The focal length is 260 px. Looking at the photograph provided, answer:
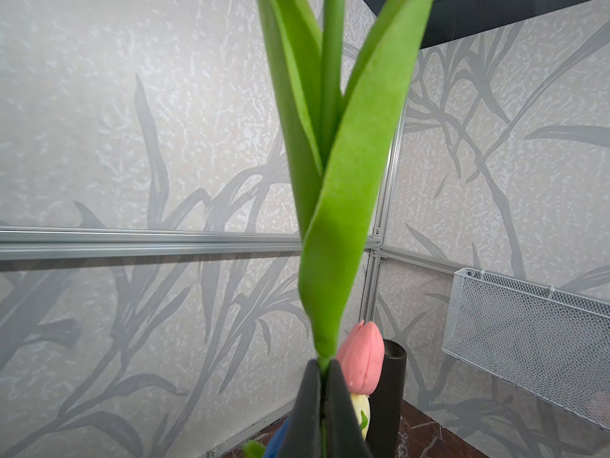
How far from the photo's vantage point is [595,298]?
46.9 centimetres

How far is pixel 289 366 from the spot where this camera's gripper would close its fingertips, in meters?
0.626

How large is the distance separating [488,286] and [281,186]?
0.526 m

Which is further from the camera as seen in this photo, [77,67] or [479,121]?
[479,121]

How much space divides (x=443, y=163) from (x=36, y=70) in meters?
0.783

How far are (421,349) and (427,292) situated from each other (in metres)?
0.156

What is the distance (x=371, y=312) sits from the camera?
0.829 m

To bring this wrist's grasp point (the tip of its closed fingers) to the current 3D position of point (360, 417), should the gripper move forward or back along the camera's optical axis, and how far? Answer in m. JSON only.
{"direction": "forward", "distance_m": 0.080}

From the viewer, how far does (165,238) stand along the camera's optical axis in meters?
0.382

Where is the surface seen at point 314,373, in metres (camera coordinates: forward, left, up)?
(0.084, -0.003, -0.044)

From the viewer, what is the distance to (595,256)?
47.0cm

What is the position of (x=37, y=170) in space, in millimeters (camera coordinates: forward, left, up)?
(319, 304, 63)

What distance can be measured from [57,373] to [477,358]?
731mm

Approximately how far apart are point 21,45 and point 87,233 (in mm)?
193

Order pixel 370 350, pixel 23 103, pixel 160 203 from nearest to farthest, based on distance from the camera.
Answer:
pixel 370 350, pixel 23 103, pixel 160 203

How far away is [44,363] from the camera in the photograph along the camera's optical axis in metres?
0.351

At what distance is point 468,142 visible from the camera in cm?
64.5

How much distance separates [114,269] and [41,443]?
8.68 inches

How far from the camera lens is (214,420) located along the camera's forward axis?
20.82 inches

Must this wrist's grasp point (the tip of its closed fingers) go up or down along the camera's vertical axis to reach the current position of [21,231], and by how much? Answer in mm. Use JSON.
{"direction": "up", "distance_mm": 48}

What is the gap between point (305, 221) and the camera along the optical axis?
0.258ft

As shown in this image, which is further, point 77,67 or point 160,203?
point 160,203

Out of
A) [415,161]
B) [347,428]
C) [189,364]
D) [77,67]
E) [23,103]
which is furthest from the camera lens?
[415,161]

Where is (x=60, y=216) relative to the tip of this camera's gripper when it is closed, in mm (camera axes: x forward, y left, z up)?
(244, 303, 65)

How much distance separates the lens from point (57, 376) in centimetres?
36.2

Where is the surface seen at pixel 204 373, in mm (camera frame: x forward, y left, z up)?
(502, 188, -254)

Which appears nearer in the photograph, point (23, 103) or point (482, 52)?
point (23, 103)
